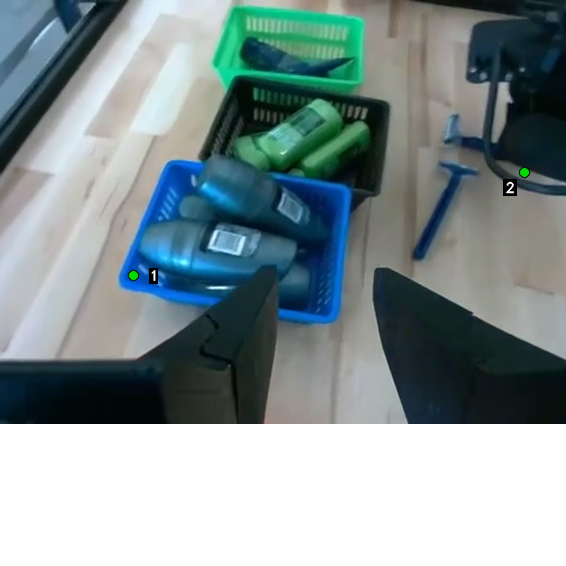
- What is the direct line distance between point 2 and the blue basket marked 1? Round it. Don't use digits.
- Thirty-eight centimetres
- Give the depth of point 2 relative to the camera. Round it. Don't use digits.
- Thirty-eight centimetres
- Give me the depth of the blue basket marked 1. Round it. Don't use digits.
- Twenty-seven centimetres
